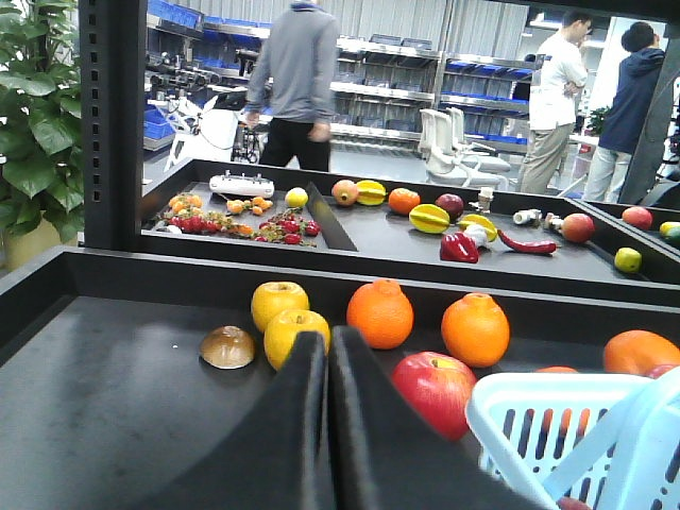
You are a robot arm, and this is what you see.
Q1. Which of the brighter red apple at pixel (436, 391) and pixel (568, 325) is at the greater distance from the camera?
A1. pixel (568, 325)

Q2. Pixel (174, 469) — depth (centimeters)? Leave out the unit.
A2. 47.0

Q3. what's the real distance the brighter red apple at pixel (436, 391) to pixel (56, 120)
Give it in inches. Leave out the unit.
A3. 68.2

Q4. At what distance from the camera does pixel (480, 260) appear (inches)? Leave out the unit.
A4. 44.2

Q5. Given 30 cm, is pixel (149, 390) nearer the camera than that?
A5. no

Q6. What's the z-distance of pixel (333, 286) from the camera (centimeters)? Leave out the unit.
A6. 77.3

